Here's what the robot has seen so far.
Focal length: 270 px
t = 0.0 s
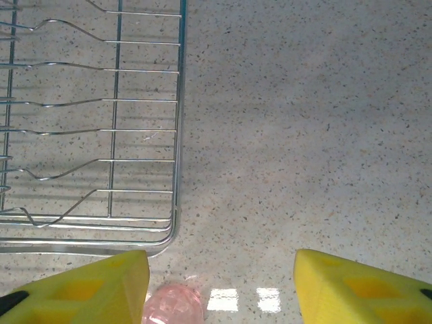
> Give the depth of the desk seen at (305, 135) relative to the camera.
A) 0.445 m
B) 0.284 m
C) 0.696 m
B
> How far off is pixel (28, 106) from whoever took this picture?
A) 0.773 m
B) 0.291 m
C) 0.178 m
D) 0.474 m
B
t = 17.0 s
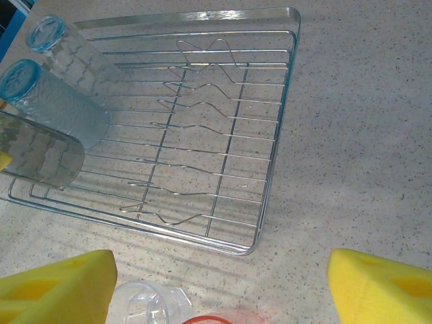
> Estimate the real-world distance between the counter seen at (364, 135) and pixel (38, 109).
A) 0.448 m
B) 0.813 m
A
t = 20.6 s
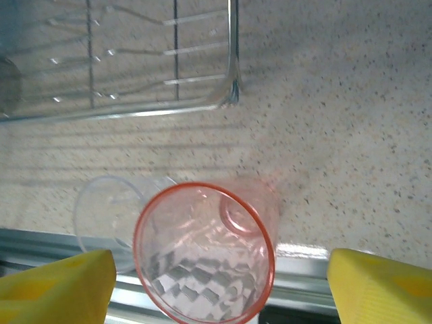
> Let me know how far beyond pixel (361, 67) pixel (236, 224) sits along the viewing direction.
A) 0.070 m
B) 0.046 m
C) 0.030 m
B
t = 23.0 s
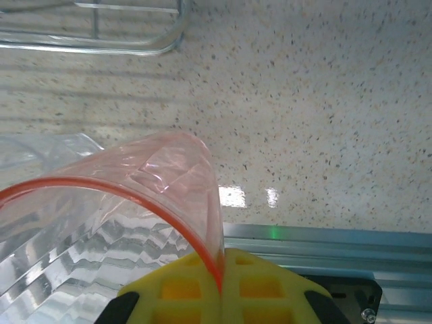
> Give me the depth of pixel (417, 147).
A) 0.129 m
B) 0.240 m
B
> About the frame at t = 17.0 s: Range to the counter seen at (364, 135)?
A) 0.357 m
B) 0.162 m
A
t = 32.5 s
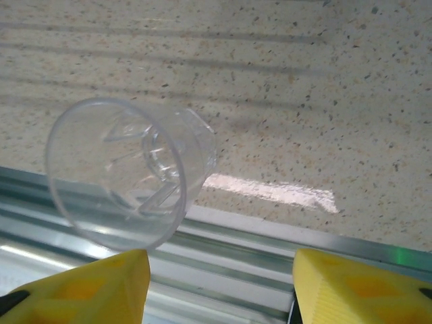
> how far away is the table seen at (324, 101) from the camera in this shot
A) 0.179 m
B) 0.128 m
A
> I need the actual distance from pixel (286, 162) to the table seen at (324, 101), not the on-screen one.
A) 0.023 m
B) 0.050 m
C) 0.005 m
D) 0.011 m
B
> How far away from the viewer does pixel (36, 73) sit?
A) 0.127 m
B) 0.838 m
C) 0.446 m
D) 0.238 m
D
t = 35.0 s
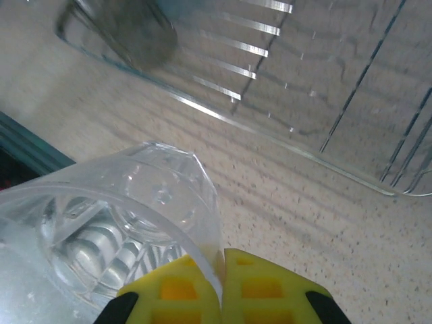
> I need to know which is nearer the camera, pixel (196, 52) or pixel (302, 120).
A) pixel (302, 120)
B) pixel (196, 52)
A
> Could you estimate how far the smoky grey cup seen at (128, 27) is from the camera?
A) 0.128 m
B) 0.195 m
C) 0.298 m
C
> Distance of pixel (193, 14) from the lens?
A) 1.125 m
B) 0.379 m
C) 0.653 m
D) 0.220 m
B
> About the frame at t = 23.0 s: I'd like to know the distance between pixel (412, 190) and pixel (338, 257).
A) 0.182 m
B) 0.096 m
B
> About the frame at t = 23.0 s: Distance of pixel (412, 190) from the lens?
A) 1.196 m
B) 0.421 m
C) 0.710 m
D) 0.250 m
D
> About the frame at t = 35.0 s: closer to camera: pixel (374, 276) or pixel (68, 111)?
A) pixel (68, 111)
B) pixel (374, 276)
B
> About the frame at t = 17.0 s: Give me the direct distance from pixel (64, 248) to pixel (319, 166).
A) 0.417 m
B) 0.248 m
A
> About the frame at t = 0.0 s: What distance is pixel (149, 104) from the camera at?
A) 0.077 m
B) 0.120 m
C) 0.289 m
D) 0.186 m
C
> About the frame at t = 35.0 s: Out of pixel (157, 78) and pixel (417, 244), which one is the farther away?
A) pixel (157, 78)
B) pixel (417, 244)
A
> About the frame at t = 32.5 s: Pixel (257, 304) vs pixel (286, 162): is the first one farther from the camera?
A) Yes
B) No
A
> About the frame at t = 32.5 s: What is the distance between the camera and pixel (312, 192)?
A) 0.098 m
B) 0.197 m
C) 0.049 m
B
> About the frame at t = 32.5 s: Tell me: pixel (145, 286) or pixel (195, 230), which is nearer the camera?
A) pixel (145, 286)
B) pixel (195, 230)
A
